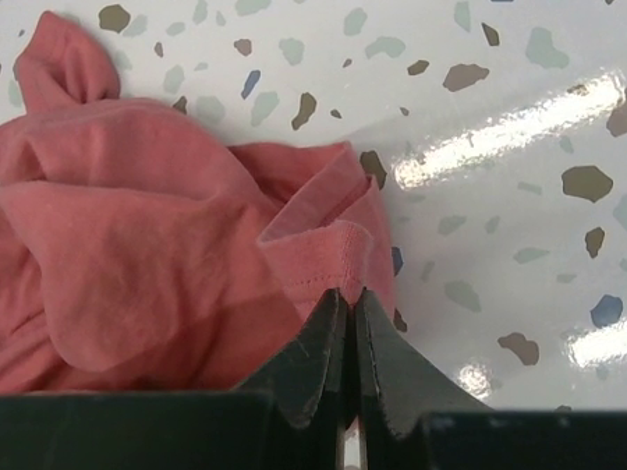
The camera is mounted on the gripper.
[request] Looking at this photo, is pixel (326, 204) farther from the camera than pixel (471, 81)?
[reply] nope
[request] How far away does pixel (269, 170) sit from the point where this was shot? Reply in plain English.
[reply] In camera coordinates, pixel (269, 170) has a depth of 27.8 centimeters.
[request] For the log: distance between pixel (52, 16) and pixel (144, 96)? Reply in plain English.
[reply] In the real scene, pixel (52, 16) and pixel (144, 96) are separated by 7.4 centimeters, point to point.
[request] What's the camera depth reading for pixel (223, 120)? Reply in plain English.
[reply] The estimated depth of pixel (223, 120) from the camera is 29.5 centimeters.
[request] From the camera's point of view, is pixel (52, 16) more than 70 centimeters away?
[reply] nope
[request] Depth reading at pixel (67, 163)? Reply in plain English.
[reply] The depth of pixel (67, 163) is 25.8 centimeters.
[request] What's the depth of pixel (144, 96) in this frame? Reply in plain English.
[reply] The estimated depth of pixel (144, 96) from the camera is 31.2 centimeters.
